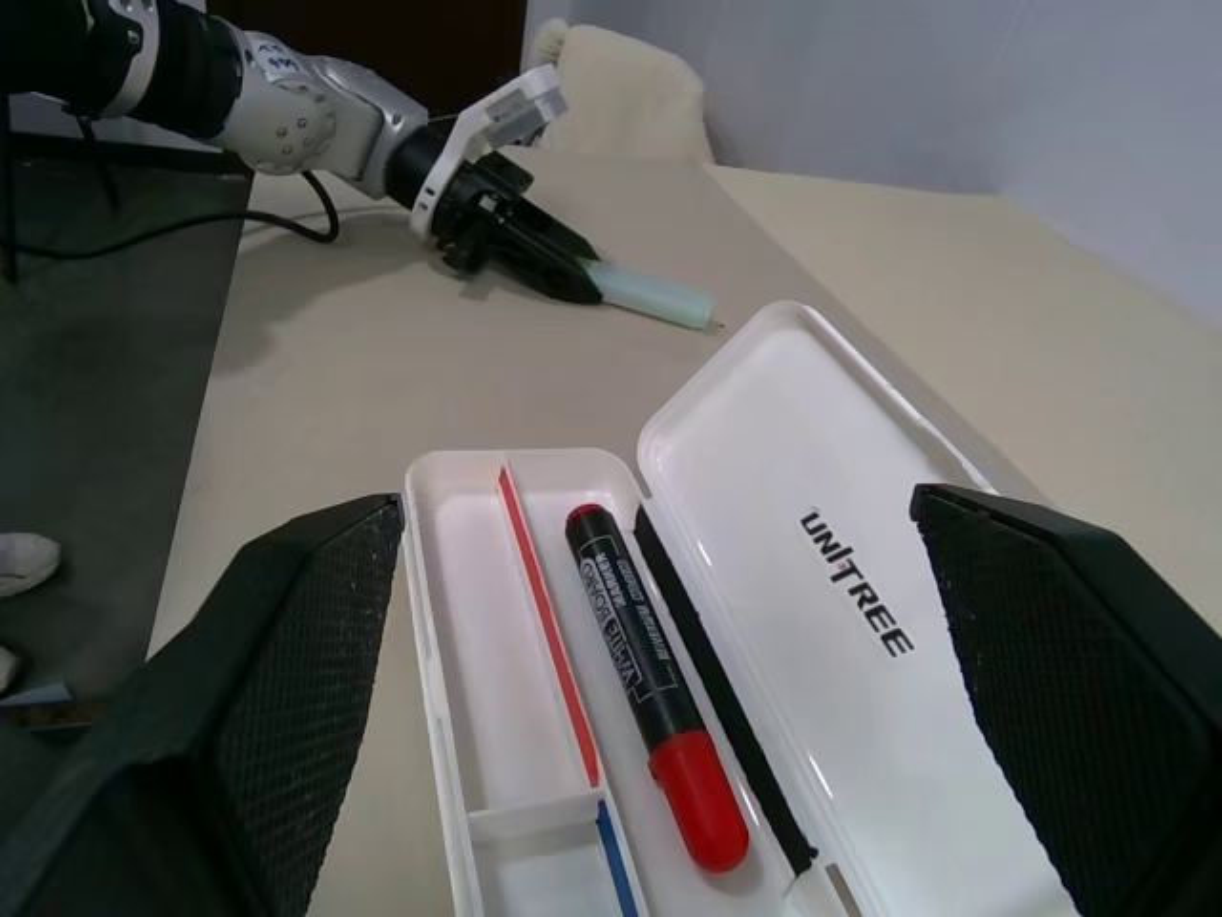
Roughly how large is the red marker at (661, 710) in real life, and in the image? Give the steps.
Actual span ≈ 12.9 cm
Edges: (573, 511), (731, 868)
Apparent span = √((731 − 573)² + (868 − 511)²) = 390 px
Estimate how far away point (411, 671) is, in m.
0.240
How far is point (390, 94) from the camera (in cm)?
41.7
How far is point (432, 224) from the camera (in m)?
0.423
